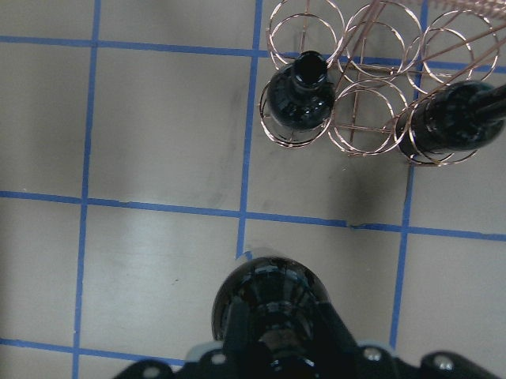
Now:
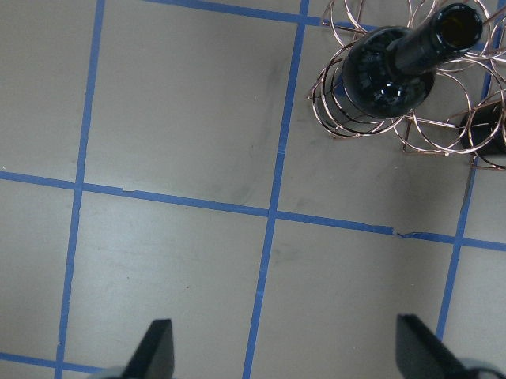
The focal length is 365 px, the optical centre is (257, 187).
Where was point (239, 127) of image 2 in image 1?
[210, 144]
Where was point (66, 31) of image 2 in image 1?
[69, 78]
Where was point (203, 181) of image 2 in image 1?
[184, 191]
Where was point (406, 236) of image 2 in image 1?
[358, 227]
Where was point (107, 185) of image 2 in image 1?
[106, 199]
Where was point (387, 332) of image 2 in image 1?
[348, 312]
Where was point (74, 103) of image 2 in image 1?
[78, 134]
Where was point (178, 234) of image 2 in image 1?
[166, 236]
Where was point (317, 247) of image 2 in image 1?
[282, 241]
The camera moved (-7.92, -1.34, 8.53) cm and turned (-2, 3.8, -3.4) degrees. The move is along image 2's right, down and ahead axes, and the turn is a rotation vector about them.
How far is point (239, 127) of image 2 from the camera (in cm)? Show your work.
Same point in image 1: (210, 144)
Lens distortion: small
Corrected for the turn = (210, 144) rotated by (2, -3.8, 3.4) degrees = (188, 127)
Shift in x = 188 - 239 = -51 px
Pixels from centre = 188 - 257 = -69 px
Depth = (focal length * move right - pixels from centre * move ahead) / shift = (365 * (-7.92) - (-69) * 8.53) / (-51) = (-2890.8 - (-588.57)) / (-51) = -2302.23 / (-51) = 45.1 cm
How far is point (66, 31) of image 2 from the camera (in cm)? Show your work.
Same point in image 1: (69, 78)
Lens distortion: small
Corrected for the turn = (69, 78) rotated by (2, -3.8, 3.4) degrees = (42, 47)
Shift in x = 42 - 66 = -24 px
Pixels from centre = 42 - 257 = -215 px
Depth = (focal length * move right - pixels from centre * move ahead) / shift = (365 * (-7.92) - (-215) * 8.53) / (-24) = (-2890.8 - (-1833.95)) / (-24) = -1056.85 / (-24) = 44.0 cm
